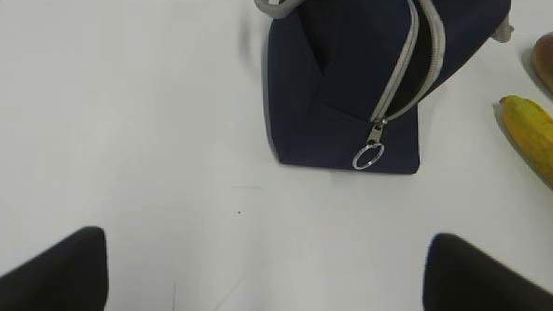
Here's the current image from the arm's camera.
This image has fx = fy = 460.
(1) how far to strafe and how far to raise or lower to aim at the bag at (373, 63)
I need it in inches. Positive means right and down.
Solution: (+2.9, -0.6)
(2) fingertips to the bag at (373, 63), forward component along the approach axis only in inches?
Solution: 8.6
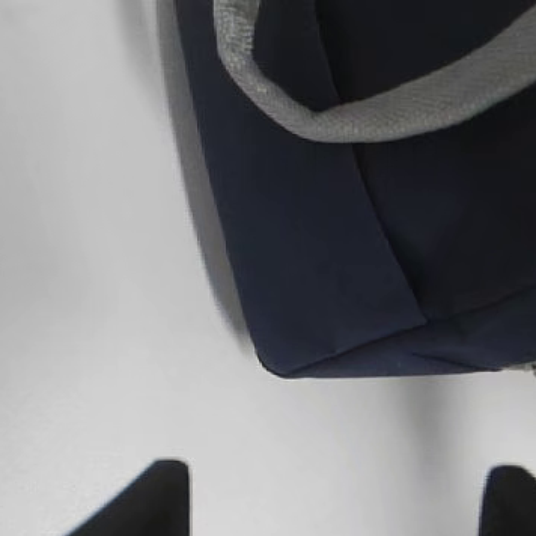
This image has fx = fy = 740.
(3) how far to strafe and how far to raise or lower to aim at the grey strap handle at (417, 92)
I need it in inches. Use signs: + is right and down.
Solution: (+0.9, -2.4)
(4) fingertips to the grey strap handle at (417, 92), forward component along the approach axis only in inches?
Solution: 4.6
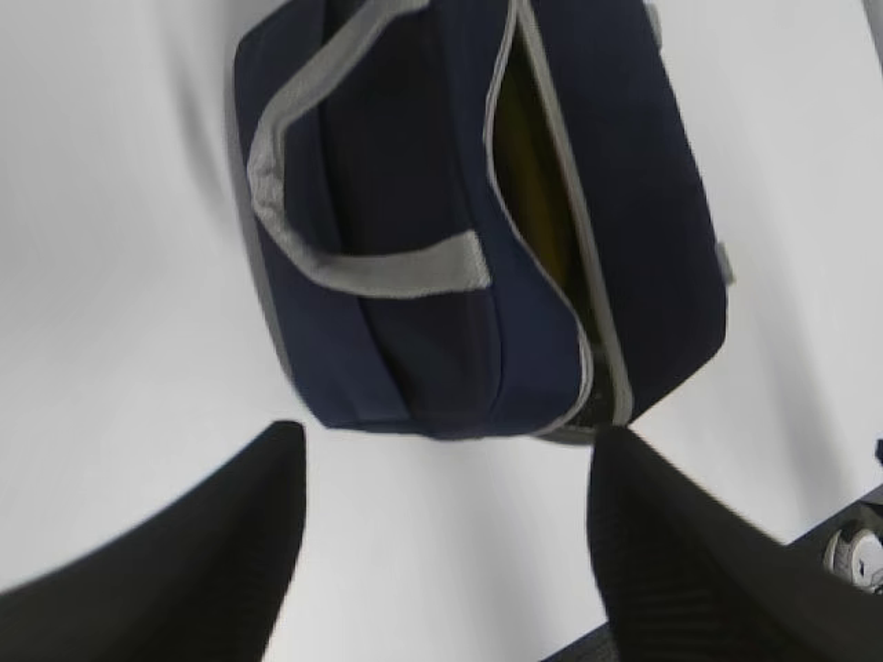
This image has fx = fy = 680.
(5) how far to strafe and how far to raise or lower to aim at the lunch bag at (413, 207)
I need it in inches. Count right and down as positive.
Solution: (-0.5, -0.8)
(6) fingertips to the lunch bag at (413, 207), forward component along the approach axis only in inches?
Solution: 5.2
